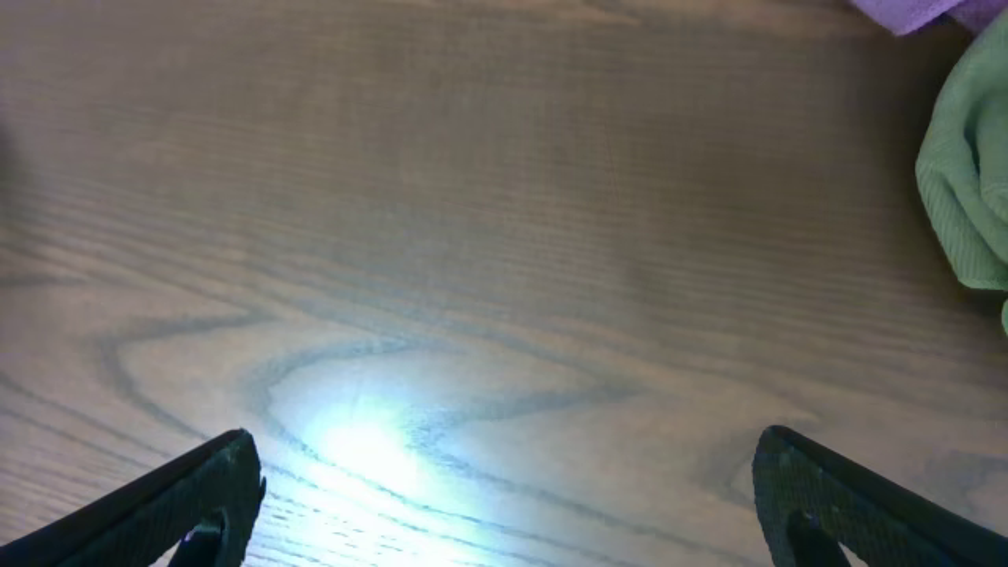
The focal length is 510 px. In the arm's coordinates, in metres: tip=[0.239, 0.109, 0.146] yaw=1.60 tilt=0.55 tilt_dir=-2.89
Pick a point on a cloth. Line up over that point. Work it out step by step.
Cloth: at (964, 148)
Going straight down, the gripper lands at: (544, 386)
Gap right in the picture ≈ 0.177 m
Gap up in the picture ≈ 0.103 m
Picture right, in the arm's axes = (cos(yaw), sin(yaw)) = (cos(1.60), sin(1.60)) = (-0.029, 1.000)
Picture up, in the arm's axes = (-sin(yaw), cos(yaw)) = (-1.000, -0.029)
Move = gap right × picture right + gap up × picture up = 0.177 × (-0.029, 1.000) + 0.103 × (-1.000, -0.029) = (-0.108, 0.174) m
New position = tip + move = (0.239, 0.109) + (-0.108, 0.174) = (0.131, 0.283) m
Distance to move = √((-0.108)² + 0.174²) = 0.205 m
Lined up already (within 0.02 m)? 0.205 ≥ 0.02, so no
